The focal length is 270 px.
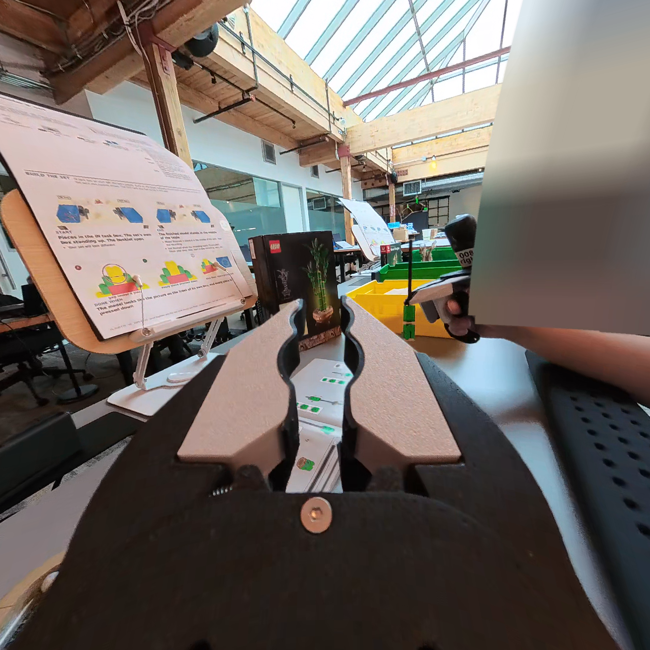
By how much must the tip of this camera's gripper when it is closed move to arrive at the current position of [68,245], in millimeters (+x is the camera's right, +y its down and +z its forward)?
(-337, -90, 206)

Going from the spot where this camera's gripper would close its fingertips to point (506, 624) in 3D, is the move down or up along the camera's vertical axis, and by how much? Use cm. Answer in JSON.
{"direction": "down", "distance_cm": 5.7}

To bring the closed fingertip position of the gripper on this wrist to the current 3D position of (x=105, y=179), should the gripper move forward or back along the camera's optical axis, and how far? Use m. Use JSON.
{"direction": "forward", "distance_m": 0.266}

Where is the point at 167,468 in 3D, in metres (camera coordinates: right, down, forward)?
(-0.036, 0.032, 0.062)

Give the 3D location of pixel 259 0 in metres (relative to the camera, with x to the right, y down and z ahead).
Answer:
(-0.874, -4.328, 3.637)

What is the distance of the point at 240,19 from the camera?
3.46 meters

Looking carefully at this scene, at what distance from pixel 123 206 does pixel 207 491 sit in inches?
20.44

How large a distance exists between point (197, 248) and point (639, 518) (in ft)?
2.09

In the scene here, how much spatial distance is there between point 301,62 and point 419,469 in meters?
6.52

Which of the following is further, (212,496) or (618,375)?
(618,375)

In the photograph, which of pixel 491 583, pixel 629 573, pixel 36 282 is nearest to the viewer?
pixel 491 583

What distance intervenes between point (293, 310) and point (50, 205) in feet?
1.44

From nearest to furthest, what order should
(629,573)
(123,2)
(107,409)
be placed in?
(629,573)
(107,409)
(123,2)

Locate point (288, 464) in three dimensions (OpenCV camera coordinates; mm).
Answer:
(-41, 156, 304)

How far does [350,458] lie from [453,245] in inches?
14.32

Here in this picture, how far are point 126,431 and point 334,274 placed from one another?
1.658ft

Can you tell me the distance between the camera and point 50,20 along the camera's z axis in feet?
9.38

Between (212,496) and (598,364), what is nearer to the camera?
(212,496)

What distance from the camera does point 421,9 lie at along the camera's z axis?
4.58 meters

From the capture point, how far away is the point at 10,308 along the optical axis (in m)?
1.21

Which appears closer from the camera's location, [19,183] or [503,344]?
[19,183]

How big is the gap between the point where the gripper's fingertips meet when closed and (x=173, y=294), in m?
0.39

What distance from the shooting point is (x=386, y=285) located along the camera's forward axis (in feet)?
2.81

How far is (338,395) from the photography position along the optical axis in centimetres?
43.9

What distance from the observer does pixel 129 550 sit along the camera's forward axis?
4.6 cm

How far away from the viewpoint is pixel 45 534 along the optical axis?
0.26 m

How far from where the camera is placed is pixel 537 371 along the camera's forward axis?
1.376 ft
